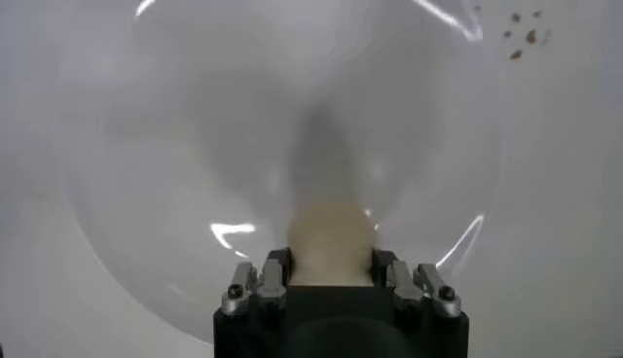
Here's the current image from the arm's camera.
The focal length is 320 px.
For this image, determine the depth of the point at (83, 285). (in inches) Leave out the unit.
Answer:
9.7
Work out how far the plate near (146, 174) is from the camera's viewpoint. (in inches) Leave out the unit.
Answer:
9.4
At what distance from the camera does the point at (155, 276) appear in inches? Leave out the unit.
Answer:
9.7
